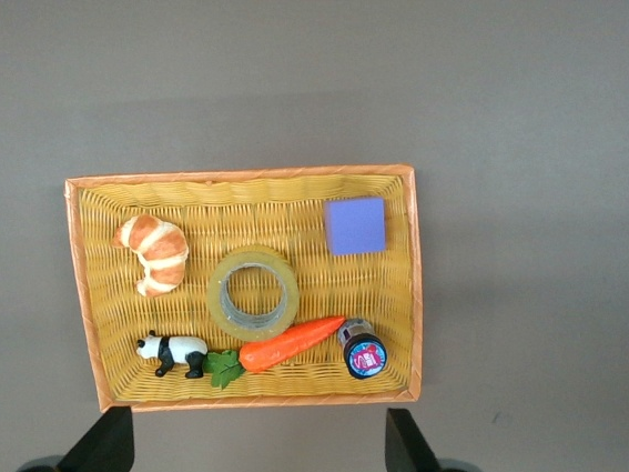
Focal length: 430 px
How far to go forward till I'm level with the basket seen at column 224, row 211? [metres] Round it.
0.39 metres.

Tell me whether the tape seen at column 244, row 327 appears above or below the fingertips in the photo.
Above.

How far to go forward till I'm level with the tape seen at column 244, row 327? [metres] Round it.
0.36 metres.

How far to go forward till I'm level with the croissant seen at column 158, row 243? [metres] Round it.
0.35 metres.

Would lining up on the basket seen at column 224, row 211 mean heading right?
No.

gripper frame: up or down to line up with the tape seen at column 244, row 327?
Down.

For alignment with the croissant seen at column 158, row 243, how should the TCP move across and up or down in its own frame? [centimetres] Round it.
Left 14 centimetres, then up 6 centimetres.

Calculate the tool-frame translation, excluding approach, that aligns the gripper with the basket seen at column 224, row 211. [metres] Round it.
Left 0.07 metres, then up 0.10 metres.

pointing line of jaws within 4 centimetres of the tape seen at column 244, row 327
No.

